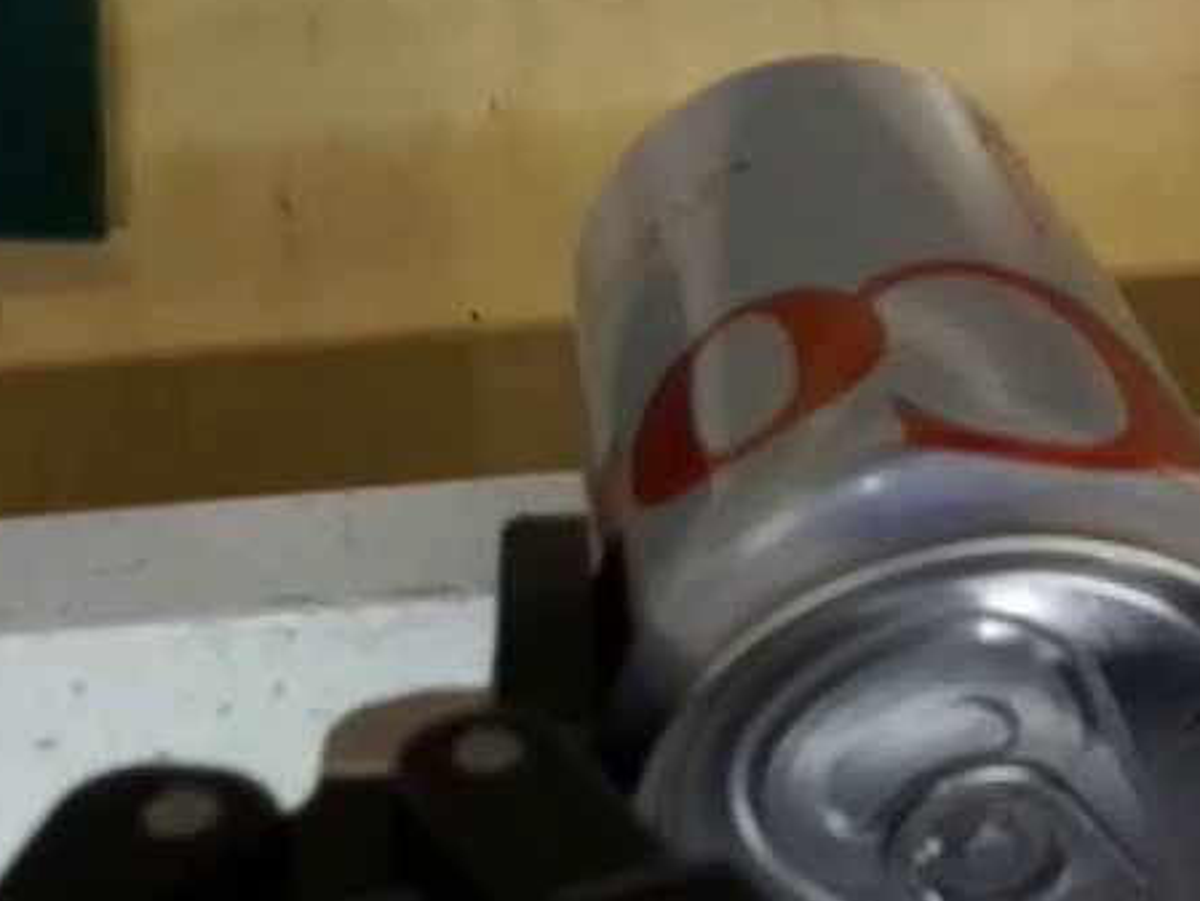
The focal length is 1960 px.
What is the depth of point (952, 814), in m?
0.146
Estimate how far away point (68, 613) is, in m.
0.282
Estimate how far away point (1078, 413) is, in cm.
15.2
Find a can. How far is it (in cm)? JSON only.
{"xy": [968, 693], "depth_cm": 14.4}
